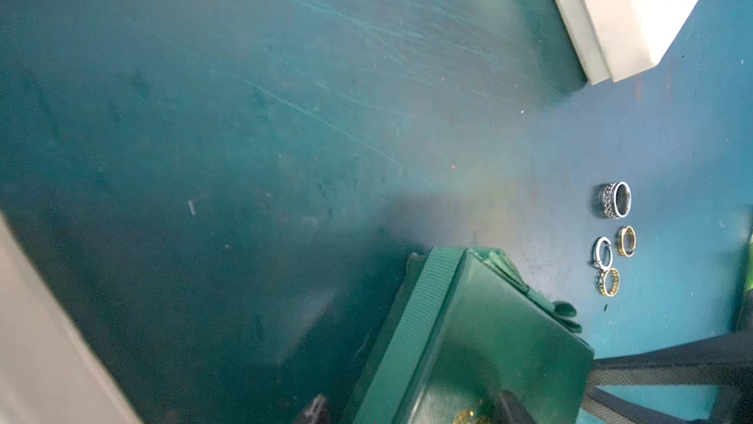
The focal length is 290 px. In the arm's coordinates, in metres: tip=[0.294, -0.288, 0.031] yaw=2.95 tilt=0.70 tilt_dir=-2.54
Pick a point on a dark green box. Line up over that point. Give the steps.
Dark green box: pixel (475, 333)
Where the gripper would land: (414, 391)
Offset right in the image ≈ 0.015 m
Offset up in the image ≈ 0.018 m
Image right, in the arm's axes = (cos(yaw), sin(yaw)) = (cos(2.95), sin(2.95)) = (-0.982, 0.190)
Image up, in the arm's axes = (-sin(yaw), cos(yaw)) = (-0.190, -0.982)
Move = offset right · image right + offset up · image up = 0.015 · (-0.982, 0.190) + 0.018 · (-0.190, -0.982) = (-0.018, -0.015) m
Target = tip + move = (0.294, -0.288) + (-0.018, -0.015) = (0.276, -0.303) m
Length of the move = √((-0.018)² + (-0.015)²) = 0.023 m
Already lined up (within 0.02 m)? 0.023 ≥ 0.02, so no
